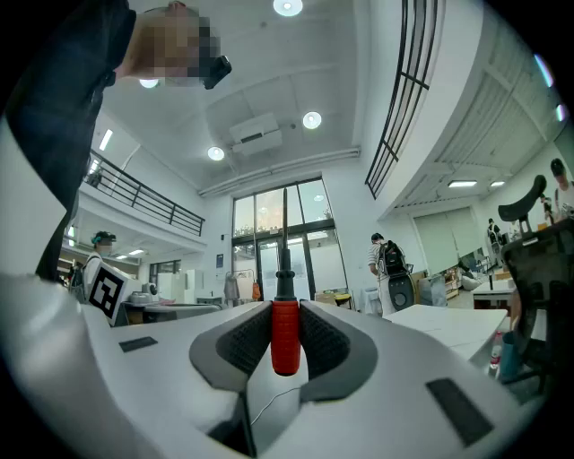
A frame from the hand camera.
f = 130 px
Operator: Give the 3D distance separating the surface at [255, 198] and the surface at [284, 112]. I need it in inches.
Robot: Best guess: 122.5 in.
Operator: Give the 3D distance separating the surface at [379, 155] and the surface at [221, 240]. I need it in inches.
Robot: Best guess: 208.3 in.
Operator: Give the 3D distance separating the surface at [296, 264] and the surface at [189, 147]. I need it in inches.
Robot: Best guess: 208.4 in.
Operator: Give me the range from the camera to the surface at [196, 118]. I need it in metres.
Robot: I'd say 2.818 m.
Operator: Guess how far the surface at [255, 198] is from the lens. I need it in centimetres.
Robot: Close to 496.5 cm.
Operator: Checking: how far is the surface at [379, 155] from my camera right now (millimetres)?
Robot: It's roughly 2623 mm from the lens.
